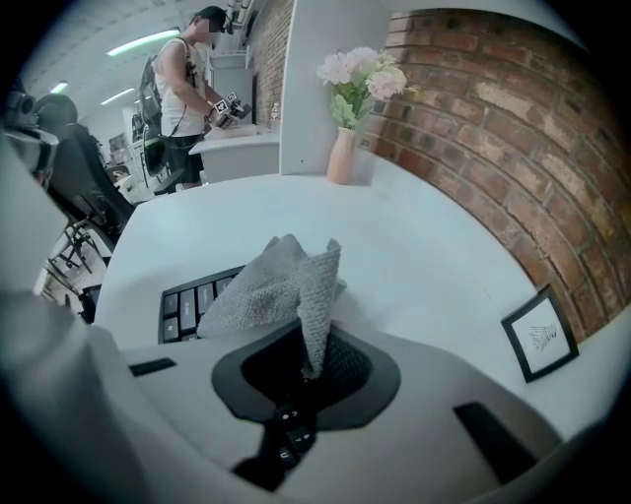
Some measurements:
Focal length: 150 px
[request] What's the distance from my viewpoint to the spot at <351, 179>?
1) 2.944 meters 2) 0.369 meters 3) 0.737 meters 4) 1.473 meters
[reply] 2
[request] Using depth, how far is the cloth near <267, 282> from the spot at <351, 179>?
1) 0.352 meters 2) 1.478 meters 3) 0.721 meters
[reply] 1
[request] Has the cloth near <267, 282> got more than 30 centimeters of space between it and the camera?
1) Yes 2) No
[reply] 2
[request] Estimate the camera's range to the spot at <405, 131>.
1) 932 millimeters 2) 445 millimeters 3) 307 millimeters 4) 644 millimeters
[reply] 3
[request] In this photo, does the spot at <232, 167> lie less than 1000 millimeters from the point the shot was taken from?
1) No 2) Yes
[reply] 2
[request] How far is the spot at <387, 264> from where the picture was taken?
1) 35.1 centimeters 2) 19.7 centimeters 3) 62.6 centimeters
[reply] 2
